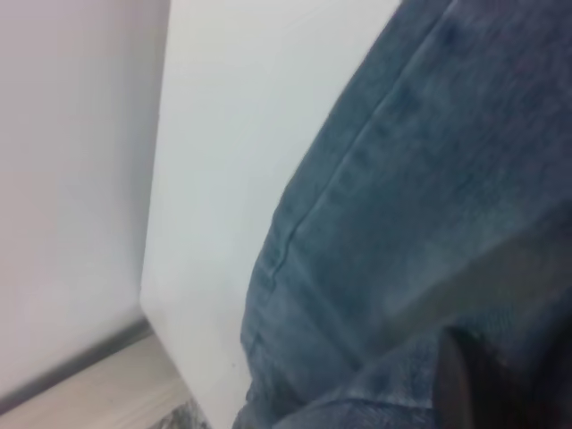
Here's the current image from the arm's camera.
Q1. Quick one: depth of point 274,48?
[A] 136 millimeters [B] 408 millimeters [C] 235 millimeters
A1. [C] 235 millimeters

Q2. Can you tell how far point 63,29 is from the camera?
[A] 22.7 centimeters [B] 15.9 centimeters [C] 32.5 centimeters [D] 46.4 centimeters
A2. [C] 32.5 centimeters

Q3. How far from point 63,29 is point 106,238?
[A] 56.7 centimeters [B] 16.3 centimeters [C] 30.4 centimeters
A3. [C] 30.4 centimeters

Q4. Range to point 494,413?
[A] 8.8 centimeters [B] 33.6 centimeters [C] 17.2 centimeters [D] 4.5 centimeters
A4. [A] 8.8 centimeters

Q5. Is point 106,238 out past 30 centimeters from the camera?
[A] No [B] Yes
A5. [B] Yes

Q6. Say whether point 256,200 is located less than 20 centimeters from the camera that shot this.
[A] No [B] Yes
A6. [A] No

